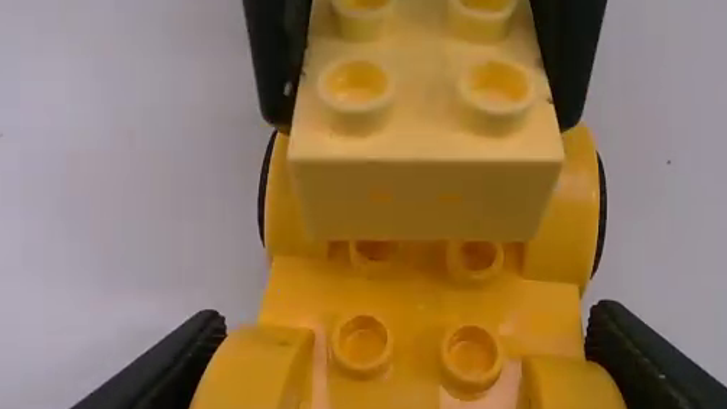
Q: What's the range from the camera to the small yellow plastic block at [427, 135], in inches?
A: 3 inches.
